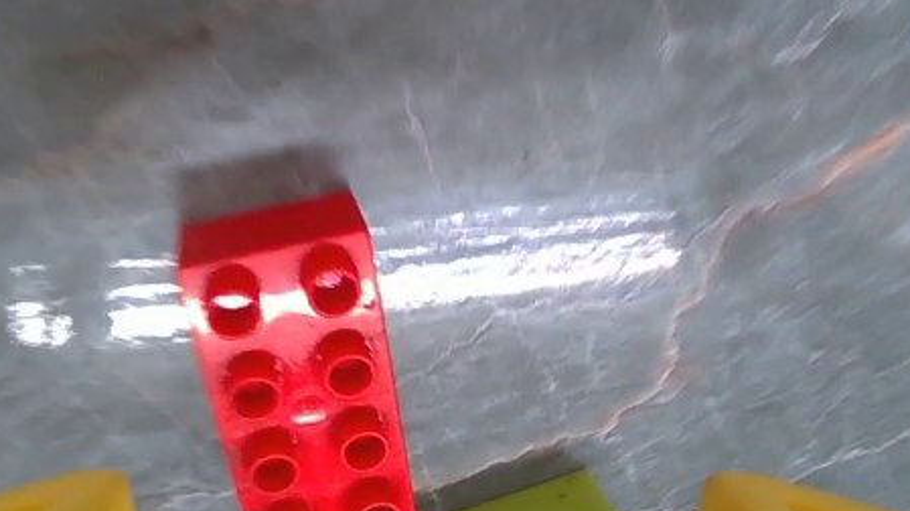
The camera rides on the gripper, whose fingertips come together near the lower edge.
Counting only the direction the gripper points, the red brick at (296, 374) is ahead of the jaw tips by 1.6 in.
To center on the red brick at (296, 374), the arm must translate left.
